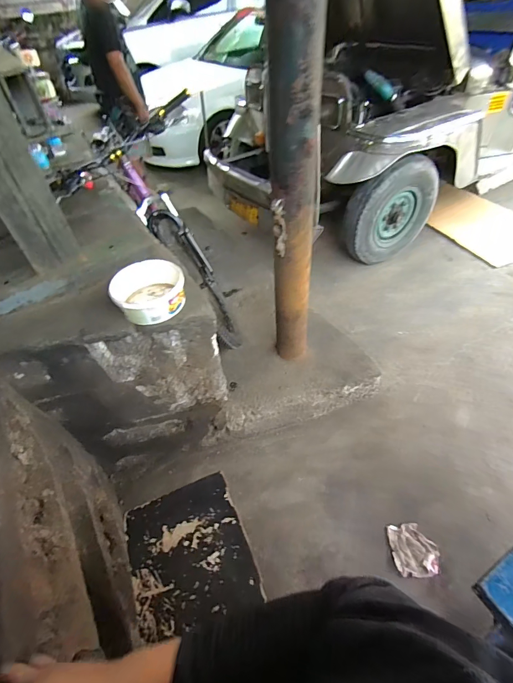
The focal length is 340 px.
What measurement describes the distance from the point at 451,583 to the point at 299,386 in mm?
866

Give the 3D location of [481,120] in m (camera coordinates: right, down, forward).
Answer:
(1.364, -1.340, 2.067)

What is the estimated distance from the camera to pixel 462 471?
1.36 meters

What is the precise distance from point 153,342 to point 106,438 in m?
0.53

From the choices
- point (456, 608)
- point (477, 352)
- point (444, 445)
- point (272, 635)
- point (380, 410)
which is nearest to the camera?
point (272, 635)

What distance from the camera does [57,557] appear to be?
2.525 ft

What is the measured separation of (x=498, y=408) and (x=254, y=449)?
115.5cm

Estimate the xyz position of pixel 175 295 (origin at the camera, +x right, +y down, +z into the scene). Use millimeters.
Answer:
(-221, -125, 934)

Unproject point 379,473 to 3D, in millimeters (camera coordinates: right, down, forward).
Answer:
(501, 539, 1389)

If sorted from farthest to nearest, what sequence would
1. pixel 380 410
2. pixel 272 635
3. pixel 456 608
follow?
pixel 380 410, pixel 456 608, pixel 272 635

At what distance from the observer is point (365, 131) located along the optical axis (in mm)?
1890

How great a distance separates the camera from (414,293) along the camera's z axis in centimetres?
217.1

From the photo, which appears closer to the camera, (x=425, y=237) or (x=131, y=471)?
(x=131, y=471)

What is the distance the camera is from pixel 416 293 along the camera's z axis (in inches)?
85.46

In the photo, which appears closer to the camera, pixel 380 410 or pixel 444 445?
pixel 444 445

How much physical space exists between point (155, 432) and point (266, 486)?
0.51 m

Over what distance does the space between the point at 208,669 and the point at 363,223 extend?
221.2 cm

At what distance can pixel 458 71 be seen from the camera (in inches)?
79.83

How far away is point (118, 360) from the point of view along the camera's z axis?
103.1cm

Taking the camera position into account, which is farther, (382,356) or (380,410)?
(382,356)

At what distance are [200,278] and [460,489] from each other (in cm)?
141.6

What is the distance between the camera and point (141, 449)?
140.4 centimetres

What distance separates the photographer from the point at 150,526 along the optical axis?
2.815 feet
